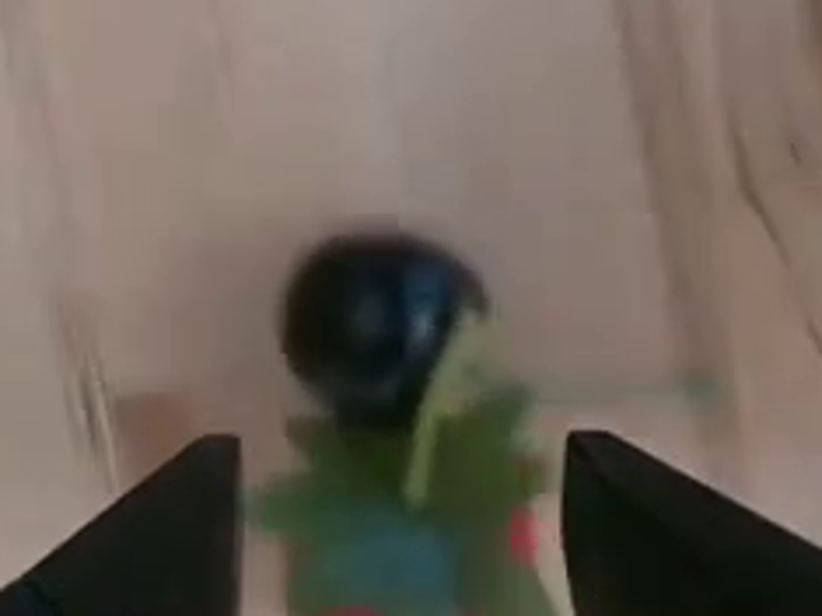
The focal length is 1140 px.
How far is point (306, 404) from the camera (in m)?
0.16
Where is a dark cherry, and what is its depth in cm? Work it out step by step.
Position in the image: (383, 288)
Edges: (319, 398), (421, 244)
Apparent size = √((421 − 319)² + (398 − 244)²) = 185 px
Physical size ≈ 2.5 cm
Distance from the camera = focal length × physical size / apparent size = 1140 × 2.5 / 185 = 15.4 cm
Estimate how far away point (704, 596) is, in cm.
7.5
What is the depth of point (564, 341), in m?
0.15
